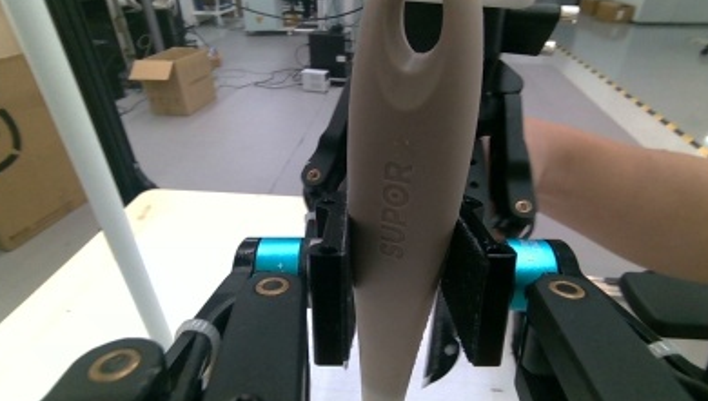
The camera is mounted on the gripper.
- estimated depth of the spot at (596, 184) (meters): 0.254
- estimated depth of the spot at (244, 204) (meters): 0.651
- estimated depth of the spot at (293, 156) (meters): 2.126
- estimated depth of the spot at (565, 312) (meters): 0.063
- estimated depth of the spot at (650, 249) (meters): 0.274
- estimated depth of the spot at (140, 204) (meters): 0.664
